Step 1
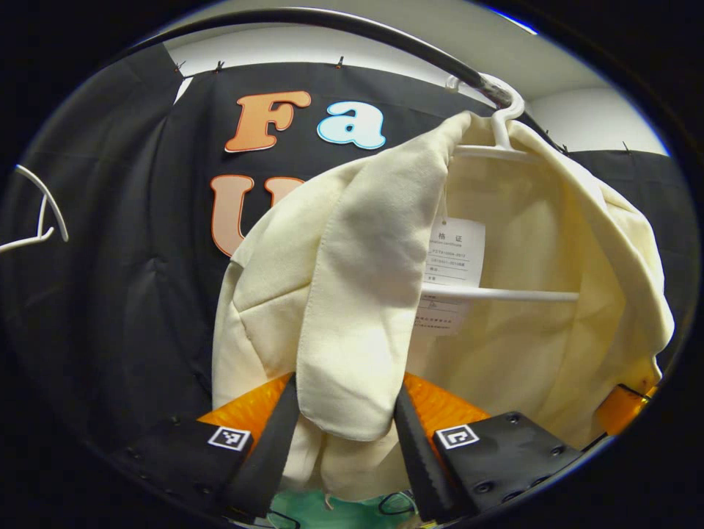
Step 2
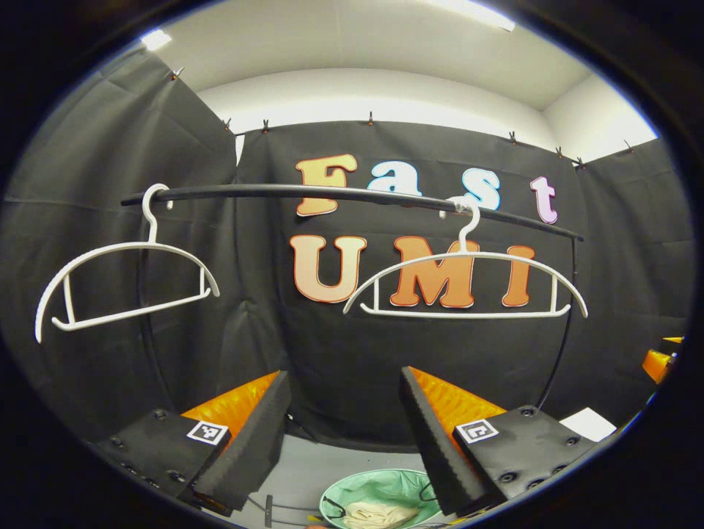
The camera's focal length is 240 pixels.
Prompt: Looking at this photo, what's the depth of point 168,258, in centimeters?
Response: 60.9cm

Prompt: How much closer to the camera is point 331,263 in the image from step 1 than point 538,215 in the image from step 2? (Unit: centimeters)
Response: 69.3cm

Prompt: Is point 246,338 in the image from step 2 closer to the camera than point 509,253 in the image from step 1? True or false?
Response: False

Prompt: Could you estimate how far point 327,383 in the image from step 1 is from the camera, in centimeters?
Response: 10.0cm

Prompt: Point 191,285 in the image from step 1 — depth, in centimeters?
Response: 73.0cm

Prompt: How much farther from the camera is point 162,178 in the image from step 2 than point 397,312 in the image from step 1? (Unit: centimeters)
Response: 44.9cm

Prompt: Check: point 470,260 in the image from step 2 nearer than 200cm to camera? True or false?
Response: True

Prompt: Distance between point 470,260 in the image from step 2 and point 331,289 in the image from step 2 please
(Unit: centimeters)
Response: 58.1cm

